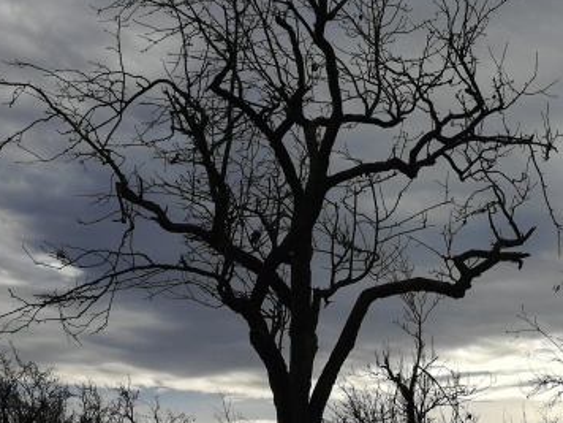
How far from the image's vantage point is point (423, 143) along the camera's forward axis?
35.4 feet

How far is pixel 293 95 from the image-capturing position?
34.2 ft

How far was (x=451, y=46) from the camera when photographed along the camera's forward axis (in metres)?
10.6

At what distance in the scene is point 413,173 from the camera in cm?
1080

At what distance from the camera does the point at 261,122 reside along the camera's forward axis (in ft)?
34.0

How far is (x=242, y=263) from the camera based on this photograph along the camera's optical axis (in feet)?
33.6

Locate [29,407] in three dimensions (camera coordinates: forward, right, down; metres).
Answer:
(34.06, -8.54, 6.68)

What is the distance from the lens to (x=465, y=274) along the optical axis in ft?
36.0

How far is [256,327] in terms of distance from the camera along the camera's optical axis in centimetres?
1002

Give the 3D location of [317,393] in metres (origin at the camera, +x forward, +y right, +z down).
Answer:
(10.17, 0.39, 1.90)

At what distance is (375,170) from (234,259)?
6.21 ft

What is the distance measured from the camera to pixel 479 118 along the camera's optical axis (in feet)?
35.1

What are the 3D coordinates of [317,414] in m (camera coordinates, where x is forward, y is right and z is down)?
(10.23, 0.39, 2.13)
